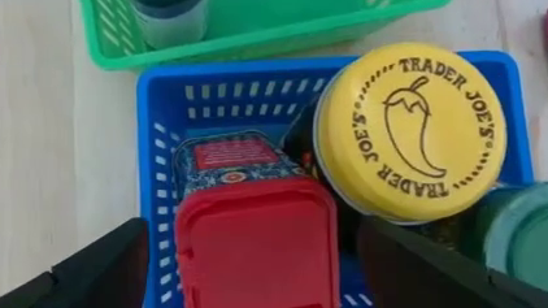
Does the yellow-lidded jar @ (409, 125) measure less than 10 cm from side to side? yes
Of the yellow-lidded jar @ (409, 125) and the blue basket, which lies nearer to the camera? The yellow-lidded jar is nearer the lens.
